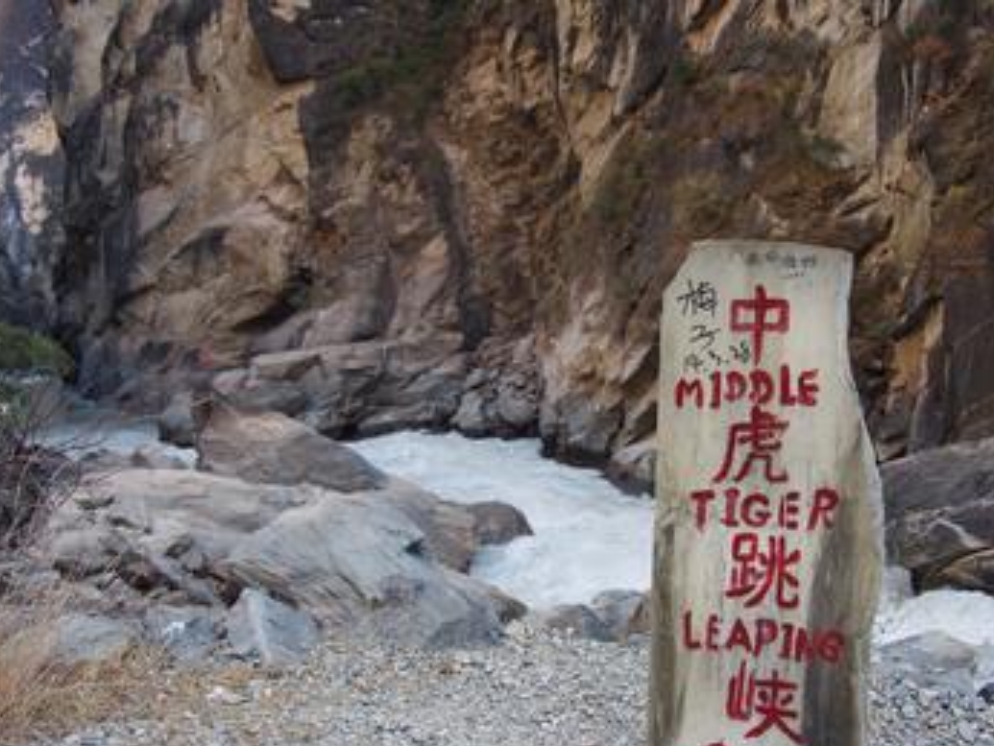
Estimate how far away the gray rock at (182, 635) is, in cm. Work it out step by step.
Endpoints: (144, 629), (223, 629)
Physical size ≈ 37.5 cm
Size in the image = 223 − 144 = 79 px
Focal length ≈ 1300 px
Depth = focal length × physical size / size in the image = 1300 × 37.5 / 79 = 617.1 cm
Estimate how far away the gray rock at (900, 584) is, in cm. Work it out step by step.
Endpoints: (896, 564), (896, 604)
Physical size ≈ 34.2 cm
Size in the image = 604 − 564 = 40 px
Depth = focal length × physical size / size in the image = 1300 × 34.2 / 40 = 1111.5 cm
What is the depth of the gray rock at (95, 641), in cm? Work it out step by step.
Endpoints: (54, 638), (137, 637)
Physical size ≈ 36.8 cm
Size in the image = √((137 − 54)² + (638 − 637)²) = 83 px
Depth = focal length × physical size / size in the image = 1300 × 36.8 / 83 = 576.4 cm
